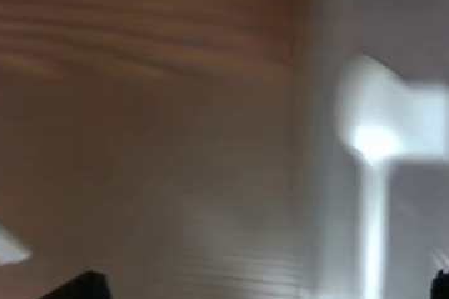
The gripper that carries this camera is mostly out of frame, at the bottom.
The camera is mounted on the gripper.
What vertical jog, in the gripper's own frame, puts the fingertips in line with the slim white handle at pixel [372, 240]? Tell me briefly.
You'd move 10.3 centimetres down.
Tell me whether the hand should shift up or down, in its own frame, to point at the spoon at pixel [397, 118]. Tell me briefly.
The gripper should go down.
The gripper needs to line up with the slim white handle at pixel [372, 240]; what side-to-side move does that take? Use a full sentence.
The sideways correction needed to align the end effector with the slim white handle at pixel [372, 240] is 7.3 centimetres right.
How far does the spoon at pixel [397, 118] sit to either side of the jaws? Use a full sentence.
The lateral shift required before the jaws line up with the spoon at pixel [397, 118] is 8.6 centimetres right.
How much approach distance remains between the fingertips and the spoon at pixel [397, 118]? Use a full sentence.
Along the tool axis, the spoon at pixel [397, 118] sits beyond the tool tip by 17.6 centimetres.
